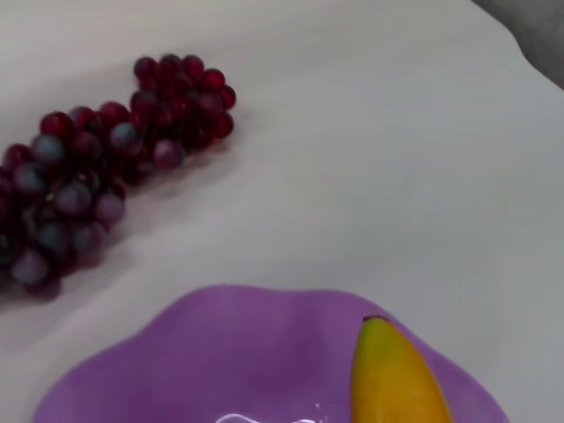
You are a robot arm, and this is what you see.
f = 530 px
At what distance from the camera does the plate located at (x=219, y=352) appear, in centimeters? around 25.8 cm
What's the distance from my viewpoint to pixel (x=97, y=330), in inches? around 11.3 in
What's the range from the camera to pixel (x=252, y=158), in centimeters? around 37.7 cm
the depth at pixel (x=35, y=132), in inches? around 14.3 in
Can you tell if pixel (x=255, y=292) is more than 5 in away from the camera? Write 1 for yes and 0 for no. 1
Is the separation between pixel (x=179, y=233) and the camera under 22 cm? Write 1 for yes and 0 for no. 0
